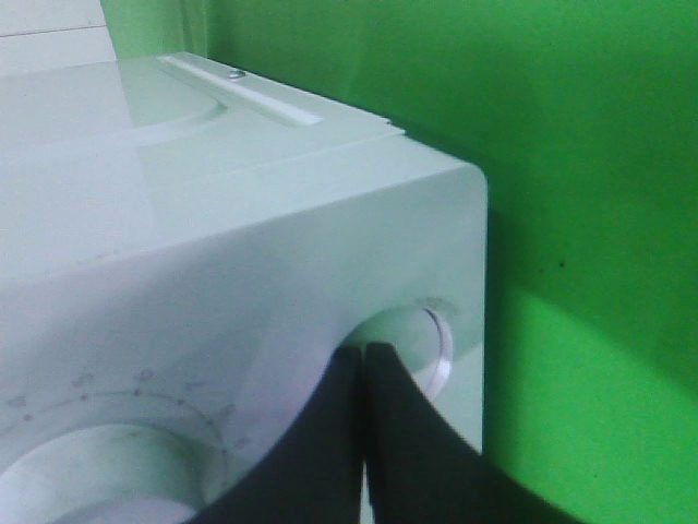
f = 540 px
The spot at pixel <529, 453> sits 6.1 inches from the camera.
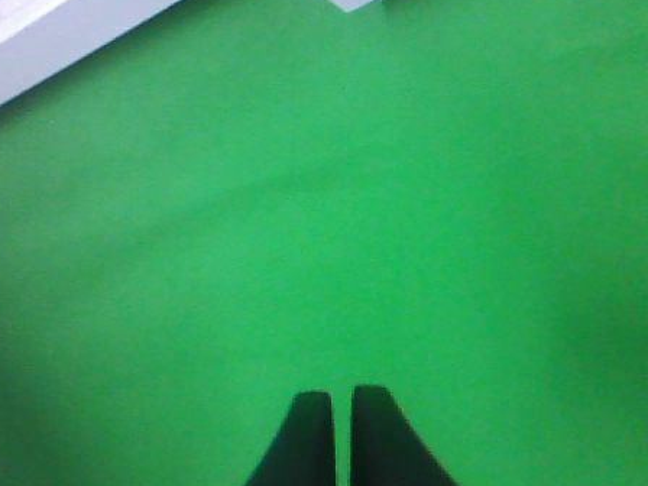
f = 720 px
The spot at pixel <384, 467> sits 3.6 inches from the camera.
